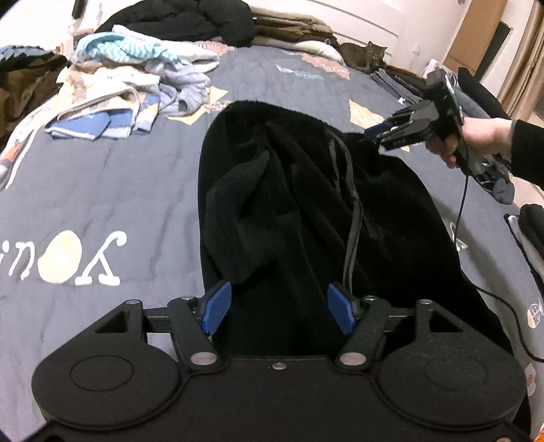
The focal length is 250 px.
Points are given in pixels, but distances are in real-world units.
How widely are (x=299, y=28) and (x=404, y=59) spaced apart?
1048 mm

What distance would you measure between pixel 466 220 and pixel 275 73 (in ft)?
2.200

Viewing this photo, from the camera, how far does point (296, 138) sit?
373 mm

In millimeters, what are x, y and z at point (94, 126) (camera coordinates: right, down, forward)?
(-303, -164, 323)

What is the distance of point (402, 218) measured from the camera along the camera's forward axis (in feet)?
1.137

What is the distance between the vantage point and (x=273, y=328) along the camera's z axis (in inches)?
8.58

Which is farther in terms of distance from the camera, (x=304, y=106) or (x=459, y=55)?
(x=459, y=55)

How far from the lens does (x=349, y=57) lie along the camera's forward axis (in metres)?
1.127

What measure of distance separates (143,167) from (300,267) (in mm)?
248

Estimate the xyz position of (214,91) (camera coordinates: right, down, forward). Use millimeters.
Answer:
(-141, -302, 515)

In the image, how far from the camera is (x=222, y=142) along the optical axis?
34.7cm

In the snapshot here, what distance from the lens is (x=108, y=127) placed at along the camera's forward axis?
337mm

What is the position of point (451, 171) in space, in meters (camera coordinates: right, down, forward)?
(0.523, -0.160, 0.625)

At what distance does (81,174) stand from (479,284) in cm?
66.6

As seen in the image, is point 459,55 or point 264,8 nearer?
point 264,8

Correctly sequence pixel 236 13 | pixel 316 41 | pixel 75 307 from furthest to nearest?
pixel 316 41, pixel 236 13, pixel 75 307

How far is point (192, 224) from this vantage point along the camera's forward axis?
0.276 m

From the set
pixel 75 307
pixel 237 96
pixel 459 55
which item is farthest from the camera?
pixel 459 55

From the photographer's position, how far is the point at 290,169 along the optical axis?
1.103ft

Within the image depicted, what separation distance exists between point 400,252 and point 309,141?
21.1cm

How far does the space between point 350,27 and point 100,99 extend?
152.9 centimetres

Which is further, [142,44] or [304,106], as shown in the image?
[304,106]

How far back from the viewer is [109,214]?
252 mm
